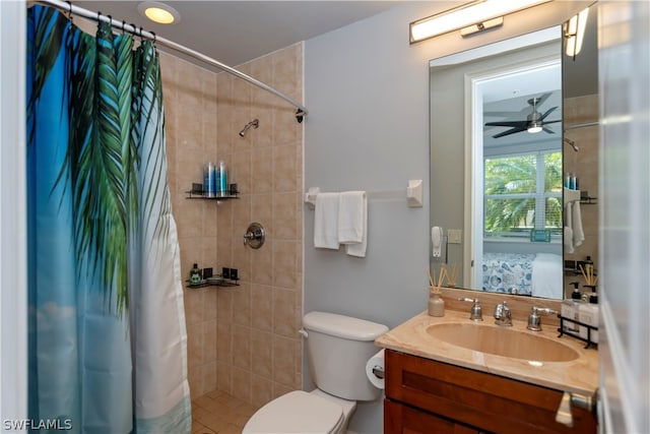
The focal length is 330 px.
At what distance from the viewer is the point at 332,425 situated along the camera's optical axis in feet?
4.52

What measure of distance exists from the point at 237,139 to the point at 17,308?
1.97 metres

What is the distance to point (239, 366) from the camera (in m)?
2.30

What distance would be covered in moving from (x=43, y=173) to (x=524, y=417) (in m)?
1.46

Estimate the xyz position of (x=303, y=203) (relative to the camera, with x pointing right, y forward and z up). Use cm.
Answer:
(-13, 200, 8)

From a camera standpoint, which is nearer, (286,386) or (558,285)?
(558,285)

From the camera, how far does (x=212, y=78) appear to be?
2.43m

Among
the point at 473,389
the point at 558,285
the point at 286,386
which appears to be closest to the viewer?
the point at 473,389

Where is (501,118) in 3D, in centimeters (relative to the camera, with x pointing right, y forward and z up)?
(76, 143, 43)

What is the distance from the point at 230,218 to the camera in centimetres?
235

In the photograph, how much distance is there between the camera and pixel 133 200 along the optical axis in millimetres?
1044

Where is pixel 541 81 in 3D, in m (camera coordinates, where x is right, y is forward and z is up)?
(0.88, 1.35, 0.55)

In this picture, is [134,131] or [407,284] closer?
[134,131]

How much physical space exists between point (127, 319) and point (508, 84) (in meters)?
1.70

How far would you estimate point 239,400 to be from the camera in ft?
7.47

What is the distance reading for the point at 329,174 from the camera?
1905 mm

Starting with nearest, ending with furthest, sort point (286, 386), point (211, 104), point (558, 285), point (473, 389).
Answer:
point (473, 389) < point (558, 285) < point (286, 386) < point (211, 104)

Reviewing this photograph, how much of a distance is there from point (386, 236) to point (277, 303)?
0.85 meters

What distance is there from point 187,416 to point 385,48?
1.84m

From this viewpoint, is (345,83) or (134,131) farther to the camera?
(345,83)

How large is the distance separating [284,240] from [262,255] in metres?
0.21

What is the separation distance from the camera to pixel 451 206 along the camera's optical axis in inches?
60.9

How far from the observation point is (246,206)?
225cm
